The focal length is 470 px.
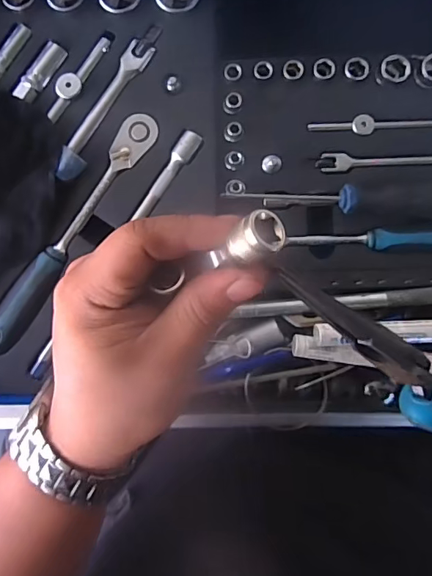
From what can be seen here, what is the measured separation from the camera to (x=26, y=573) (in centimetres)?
25.1

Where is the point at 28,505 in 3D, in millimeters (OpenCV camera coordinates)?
(-90, 100, 236)

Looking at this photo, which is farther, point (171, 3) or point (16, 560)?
point (171, 3)

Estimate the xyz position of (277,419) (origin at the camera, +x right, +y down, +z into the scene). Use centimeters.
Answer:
(4.2, 9.0, 36.8)

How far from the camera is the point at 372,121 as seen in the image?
40.4 cm

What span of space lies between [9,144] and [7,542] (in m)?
0.29

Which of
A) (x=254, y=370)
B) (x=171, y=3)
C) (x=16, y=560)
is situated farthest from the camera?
(x=171, y=3)

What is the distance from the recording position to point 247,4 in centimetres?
38.9

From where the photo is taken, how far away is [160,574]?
0.35 metres

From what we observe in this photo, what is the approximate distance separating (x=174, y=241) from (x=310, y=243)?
23.6 centimetres

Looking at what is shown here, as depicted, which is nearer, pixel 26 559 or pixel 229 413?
pixel 26 559

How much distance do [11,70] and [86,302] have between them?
12.11 inches

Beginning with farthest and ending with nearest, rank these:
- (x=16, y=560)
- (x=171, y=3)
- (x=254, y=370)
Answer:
(x=171, y=3) → (x=254, y=370) → (x=16, y=560)

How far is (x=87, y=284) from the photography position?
0.20 m

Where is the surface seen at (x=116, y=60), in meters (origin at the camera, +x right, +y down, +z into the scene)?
(-0.090, -0.205, 0.392)

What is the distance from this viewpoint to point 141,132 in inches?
15.57

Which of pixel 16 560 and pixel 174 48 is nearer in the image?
pixel 16 560

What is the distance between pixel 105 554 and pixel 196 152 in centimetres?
31.8

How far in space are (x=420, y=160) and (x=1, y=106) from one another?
0.37 m

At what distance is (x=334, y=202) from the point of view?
0.40 meters

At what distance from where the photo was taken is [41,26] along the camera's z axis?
38.4cm

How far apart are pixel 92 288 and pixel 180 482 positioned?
0.835 ft

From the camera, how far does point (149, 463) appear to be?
0.42m
